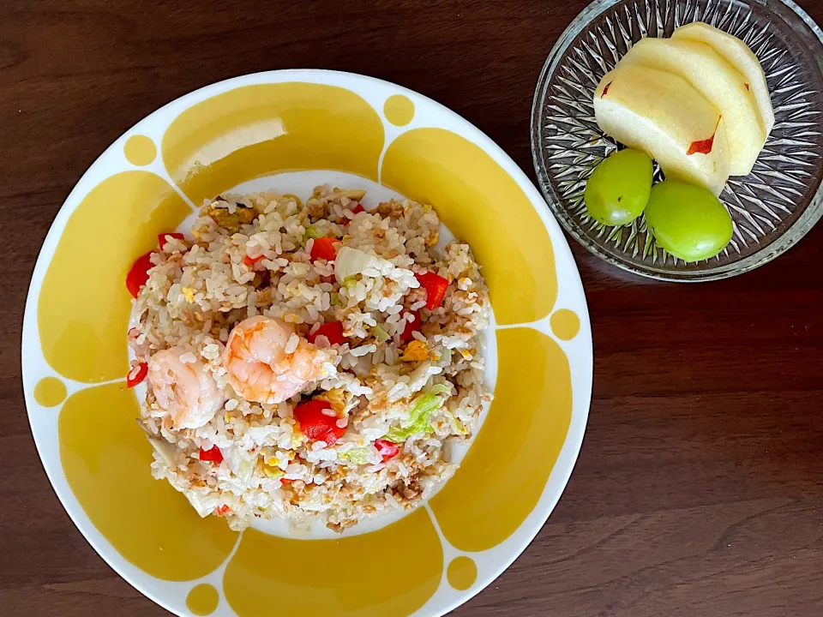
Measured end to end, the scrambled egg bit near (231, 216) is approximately 0.9 in.
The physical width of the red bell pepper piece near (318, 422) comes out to 0.6 in.
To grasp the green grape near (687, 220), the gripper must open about 1.1 in.
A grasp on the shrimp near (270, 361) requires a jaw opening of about 1.2 in.
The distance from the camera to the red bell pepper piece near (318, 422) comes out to 14.0 in.
